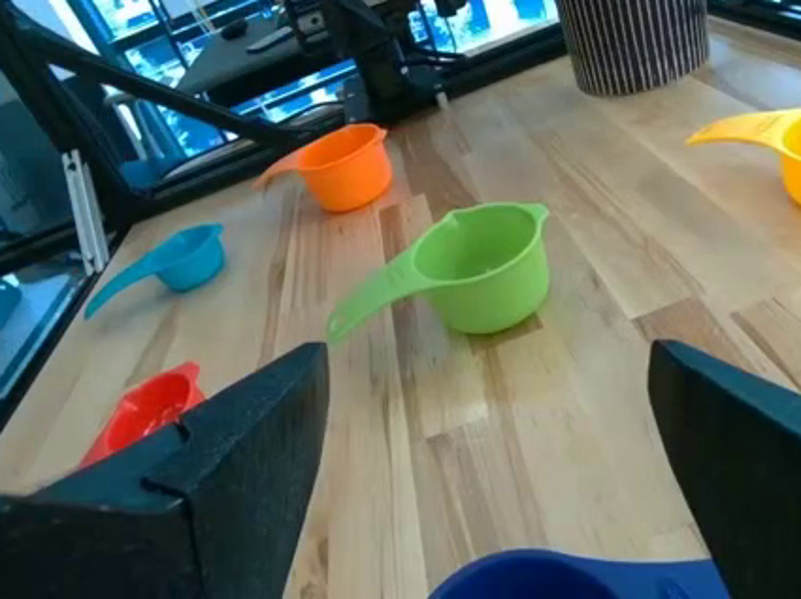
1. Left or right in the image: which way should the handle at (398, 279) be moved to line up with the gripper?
Right.
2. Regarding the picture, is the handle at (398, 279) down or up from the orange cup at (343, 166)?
Down.
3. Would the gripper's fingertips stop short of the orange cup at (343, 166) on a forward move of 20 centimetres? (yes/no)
Yes.
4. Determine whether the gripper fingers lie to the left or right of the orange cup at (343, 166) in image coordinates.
Right.
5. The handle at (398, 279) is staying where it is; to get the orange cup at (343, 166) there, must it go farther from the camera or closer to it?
Closer.
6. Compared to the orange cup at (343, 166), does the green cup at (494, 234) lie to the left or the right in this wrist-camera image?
Right.
